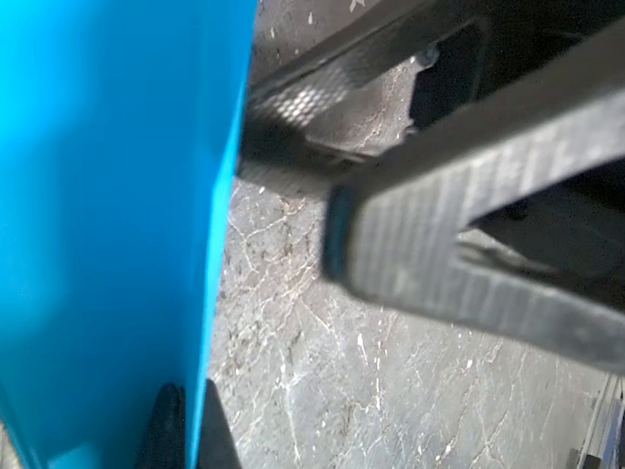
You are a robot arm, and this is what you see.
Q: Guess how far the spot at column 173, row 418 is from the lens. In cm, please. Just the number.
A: 9
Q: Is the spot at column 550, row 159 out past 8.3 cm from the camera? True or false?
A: False.
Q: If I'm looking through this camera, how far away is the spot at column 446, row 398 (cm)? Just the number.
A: 24
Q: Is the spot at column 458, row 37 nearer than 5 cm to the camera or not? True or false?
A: False.
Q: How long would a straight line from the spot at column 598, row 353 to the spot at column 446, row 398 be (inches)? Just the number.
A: 7
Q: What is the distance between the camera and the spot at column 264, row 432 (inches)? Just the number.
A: 5
